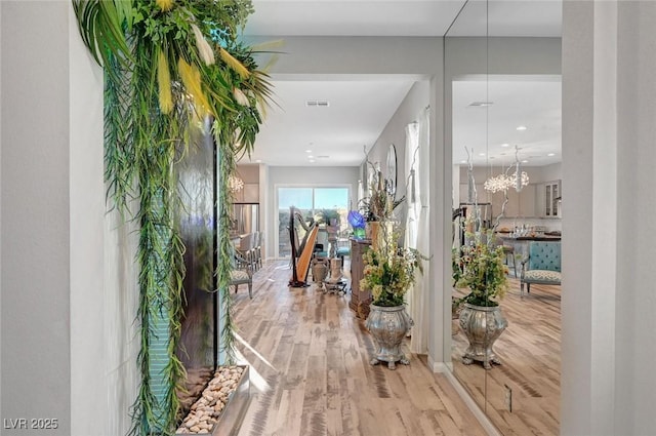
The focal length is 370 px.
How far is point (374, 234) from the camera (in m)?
4.37
